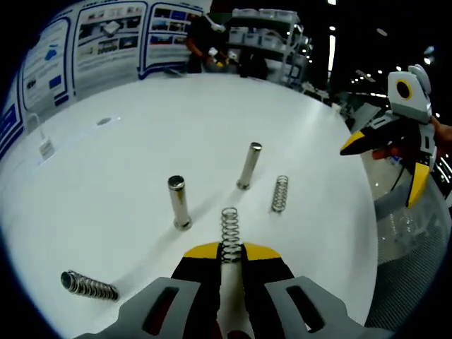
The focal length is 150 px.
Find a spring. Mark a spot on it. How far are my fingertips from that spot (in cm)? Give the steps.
Where the fingertips would meet: pixel (232, 243), depth ≈ 11.6 cm
Spring: pixel (229, 227), depth ≈ 13.6 cm
Ahead = object depth - fingertip depth = 13.6 - 11.6 = 2.0 cm
Right of the fingertips ≈ -0.3 cm
Down from the fingertips ≈ -0.7 cm
Distance = sqrt(ahead^2 + right^2 + down^2) = sqrt(2.0^2 + (-0.3)^2 + (-0.7)^2) = 2.1 cm
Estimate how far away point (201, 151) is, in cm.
21.8
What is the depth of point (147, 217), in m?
0.128
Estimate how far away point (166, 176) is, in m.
0.171
